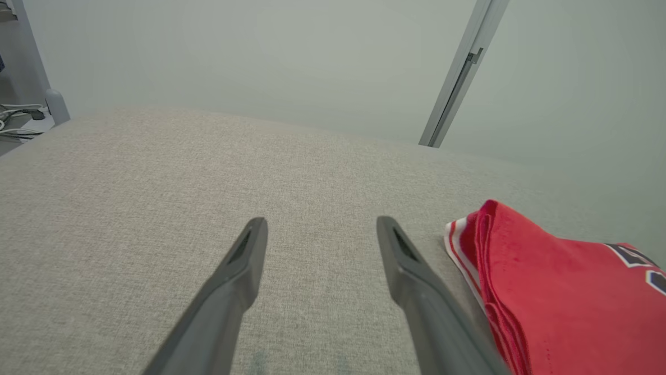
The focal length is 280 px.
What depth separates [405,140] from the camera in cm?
73.5

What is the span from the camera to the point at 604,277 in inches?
8.18

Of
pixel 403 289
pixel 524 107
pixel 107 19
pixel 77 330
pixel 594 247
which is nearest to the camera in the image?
pixel 403 289

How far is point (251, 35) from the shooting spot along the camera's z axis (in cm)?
58.2

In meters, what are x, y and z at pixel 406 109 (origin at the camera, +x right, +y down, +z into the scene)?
(0.179, -0.193, 0.683)

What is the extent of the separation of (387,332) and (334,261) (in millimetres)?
61

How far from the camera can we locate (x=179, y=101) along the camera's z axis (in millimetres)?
665

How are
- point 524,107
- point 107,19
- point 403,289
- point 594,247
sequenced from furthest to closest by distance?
1. point 524,107
2. point 107,19
3. point 594,247
4. point 403,289

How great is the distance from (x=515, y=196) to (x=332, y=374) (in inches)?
12.28

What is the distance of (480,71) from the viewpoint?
2.081 feet

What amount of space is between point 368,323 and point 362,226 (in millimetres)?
87

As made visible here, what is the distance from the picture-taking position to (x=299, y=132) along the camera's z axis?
0.406 metres

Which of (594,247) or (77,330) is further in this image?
(594,247)

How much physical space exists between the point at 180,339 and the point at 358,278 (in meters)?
0.159

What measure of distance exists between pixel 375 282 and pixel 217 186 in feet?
0.549

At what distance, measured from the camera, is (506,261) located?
7.77 inches

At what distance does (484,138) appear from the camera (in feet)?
2.417

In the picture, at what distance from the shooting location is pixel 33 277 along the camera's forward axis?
0.164 metres

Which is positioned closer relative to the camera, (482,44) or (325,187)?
(325,187)

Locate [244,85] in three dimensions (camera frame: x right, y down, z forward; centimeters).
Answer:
(-20.9, -24.2, 64.5)

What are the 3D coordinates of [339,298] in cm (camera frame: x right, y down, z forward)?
(0.4, 7.6, 18.8)

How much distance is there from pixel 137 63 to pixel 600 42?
1.035 m
